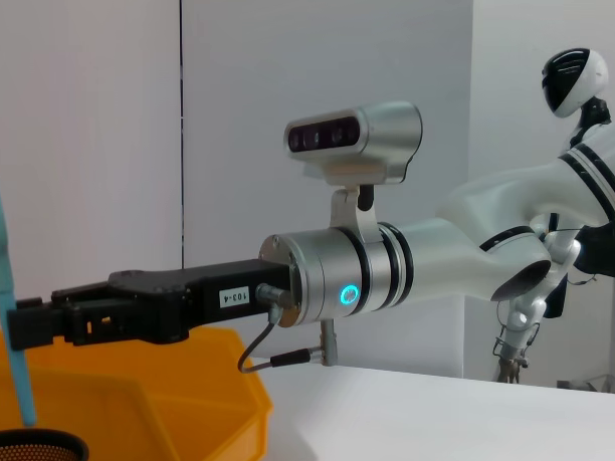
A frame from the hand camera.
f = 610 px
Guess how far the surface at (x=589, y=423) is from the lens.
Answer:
62.8 centimeters, roughly.
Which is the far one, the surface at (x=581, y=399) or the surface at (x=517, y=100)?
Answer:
The surface at (x=517, y=100) is further.
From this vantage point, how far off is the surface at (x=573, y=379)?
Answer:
I'd say 220.9 centimeters.
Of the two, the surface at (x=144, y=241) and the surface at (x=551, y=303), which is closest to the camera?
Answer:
The surface at (x=144, y=241), I think.
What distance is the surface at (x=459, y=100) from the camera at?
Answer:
78.5 centimeters from the camera.
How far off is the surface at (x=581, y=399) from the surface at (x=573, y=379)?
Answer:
About 167.0 centimeters, straight-line.
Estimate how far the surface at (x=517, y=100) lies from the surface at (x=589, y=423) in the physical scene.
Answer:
About 181.4 centimeters, straight-line.
